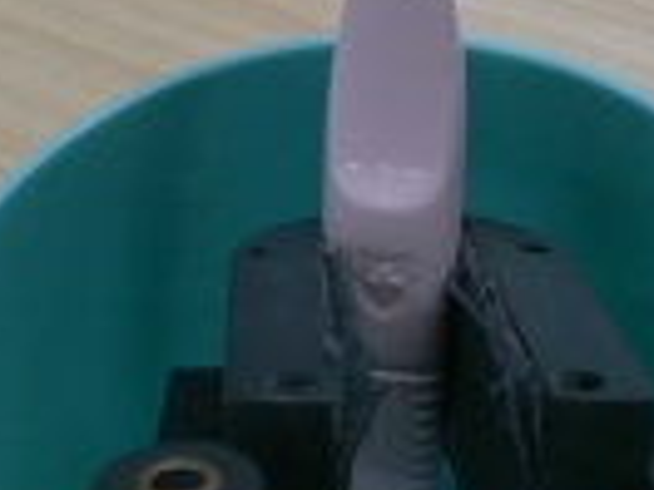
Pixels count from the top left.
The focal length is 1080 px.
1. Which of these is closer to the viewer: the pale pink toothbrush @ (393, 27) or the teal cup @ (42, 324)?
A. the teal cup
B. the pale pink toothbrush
B
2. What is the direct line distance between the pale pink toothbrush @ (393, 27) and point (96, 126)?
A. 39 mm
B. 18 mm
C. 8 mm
A
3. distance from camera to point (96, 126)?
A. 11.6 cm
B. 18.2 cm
A
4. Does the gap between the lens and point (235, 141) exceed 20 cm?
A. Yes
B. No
B
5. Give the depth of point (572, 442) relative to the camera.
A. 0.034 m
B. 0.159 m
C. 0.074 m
C
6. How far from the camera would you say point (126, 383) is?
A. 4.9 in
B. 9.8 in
A
